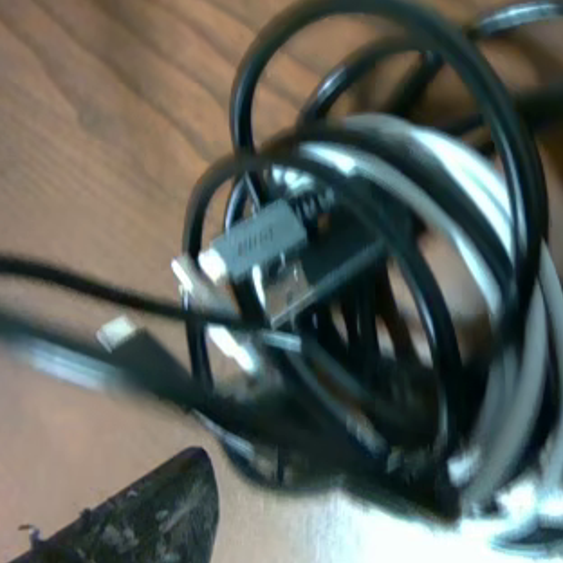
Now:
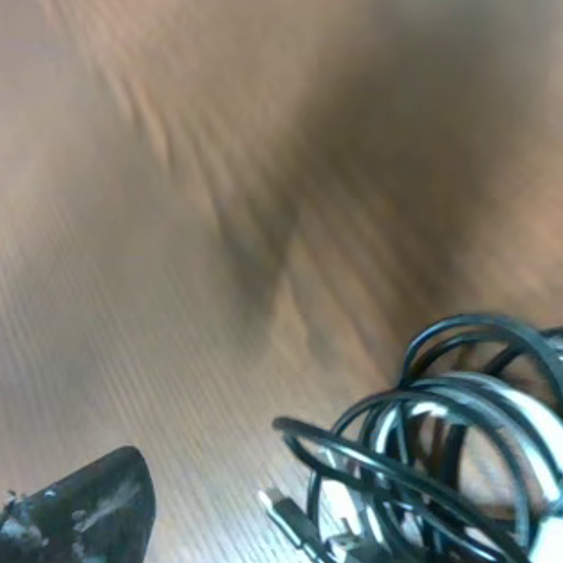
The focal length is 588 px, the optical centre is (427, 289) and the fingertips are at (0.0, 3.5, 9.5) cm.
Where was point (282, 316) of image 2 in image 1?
[44, 103]
